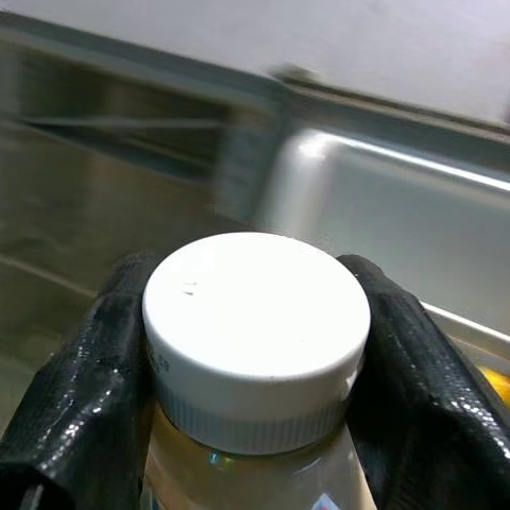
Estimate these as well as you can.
### open gripper how much for the white cap (mm)?
32

### Tell me how far into the scene the white cap sits, measured from the camera. I need it in mm.
67

